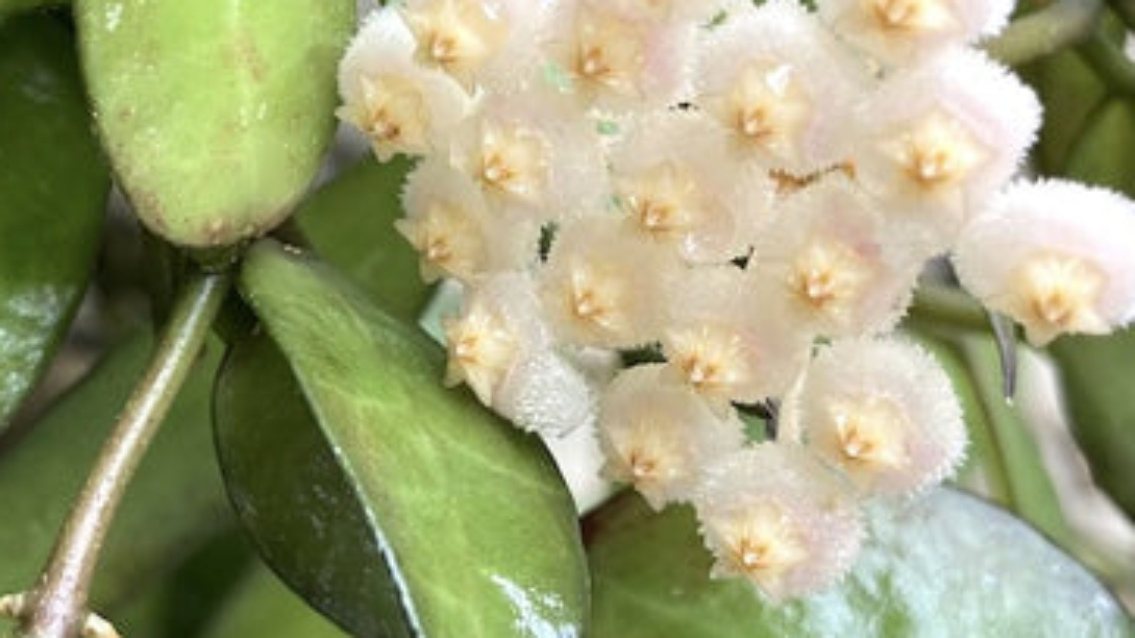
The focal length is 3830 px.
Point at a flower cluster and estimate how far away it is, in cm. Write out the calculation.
Pixel: (730, 195)
Opposite edges: (379, 14), (1111, 326)
Apparent span = √((1111 - 379)² + (326 - 14)²) = 796 px
Actual span ≈ 3.1 cm
Depth = focal length × actual span / apparent span = 3830 × 3.1 / 796 = 14.9 cm
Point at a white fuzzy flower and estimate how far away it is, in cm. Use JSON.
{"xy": [1061, 258], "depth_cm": 14.7}
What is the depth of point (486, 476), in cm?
15.5
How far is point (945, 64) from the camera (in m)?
0.144
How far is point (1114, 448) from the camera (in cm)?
17.7
